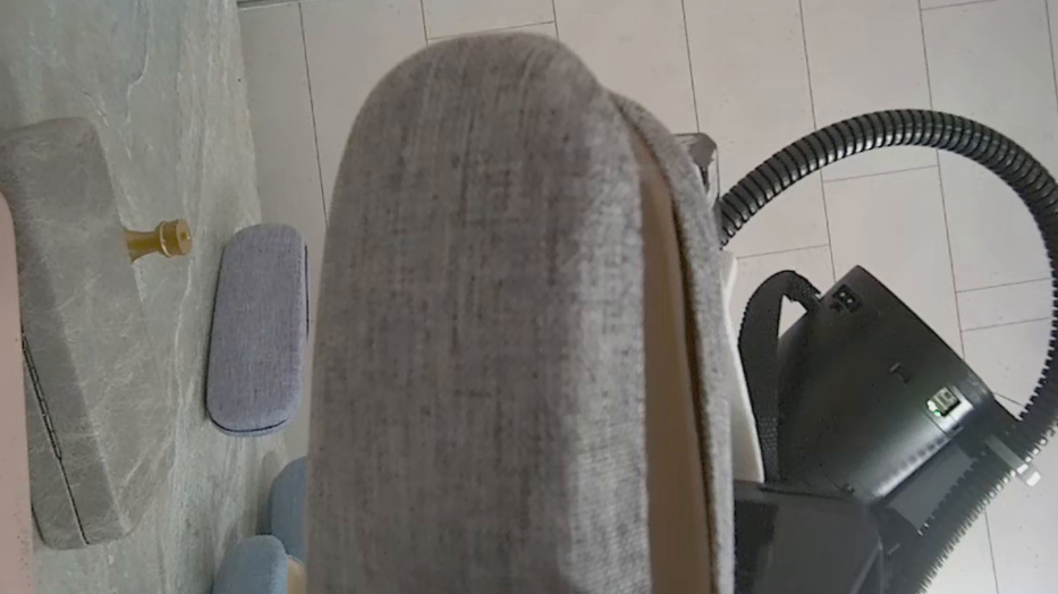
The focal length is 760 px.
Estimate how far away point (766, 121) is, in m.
0.721
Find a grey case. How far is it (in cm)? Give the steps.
Position in the image: (259, 323)
Endpoints: (250, 434), (269, 224)
Size in pixels = √((269 - 250)² + (434 - 224)²) = 211 px
Real size ≈ 14.2 cm
Depth = focal length × real size / size in pixels = 760 × 14.2 / 211 = 51.1 cm
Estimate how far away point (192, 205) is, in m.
0.488
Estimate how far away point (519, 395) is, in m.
0.081
